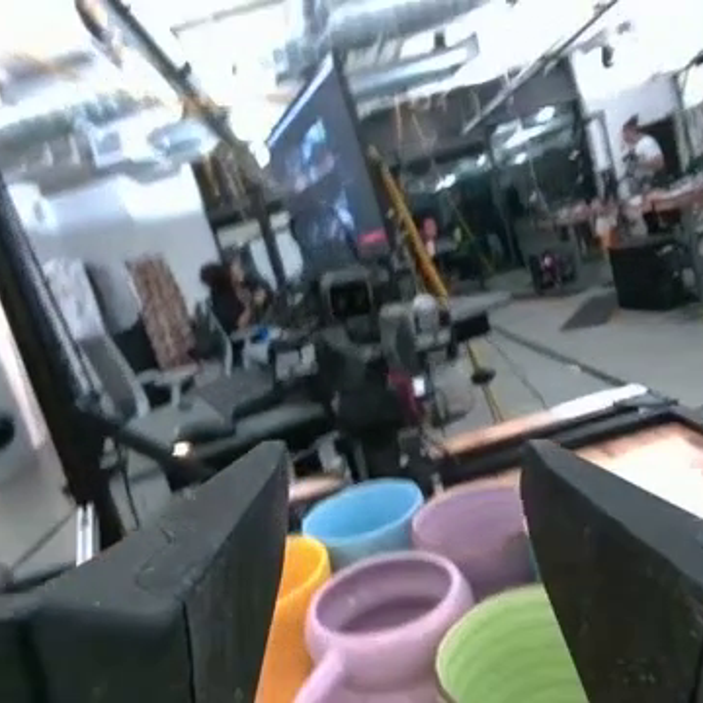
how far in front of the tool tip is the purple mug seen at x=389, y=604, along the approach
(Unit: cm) 18.8 cm in the pointing direction.
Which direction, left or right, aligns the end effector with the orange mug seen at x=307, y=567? Left, I think.
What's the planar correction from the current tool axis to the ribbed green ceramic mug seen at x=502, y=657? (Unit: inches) Shift 2.2 in to the right and 6.9 in down.
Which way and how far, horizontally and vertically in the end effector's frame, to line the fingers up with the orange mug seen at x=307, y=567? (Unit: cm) To line the gripper up with the orange mug seen at x=307, y=567 in its own frame, it should move 4.3 cm to the left and 22.8 cm down.
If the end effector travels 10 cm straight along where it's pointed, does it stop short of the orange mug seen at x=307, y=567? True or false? True.
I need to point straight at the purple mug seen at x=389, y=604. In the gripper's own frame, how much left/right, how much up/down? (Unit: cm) In the end effector's frame, pointing the fingers straight at the purple mug seen at x=389, y=604 calls for a shift of 0.9 cm to the right and 20.1 cm down.
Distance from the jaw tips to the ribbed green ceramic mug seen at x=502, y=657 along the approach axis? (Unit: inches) Estimated 4.9 in.
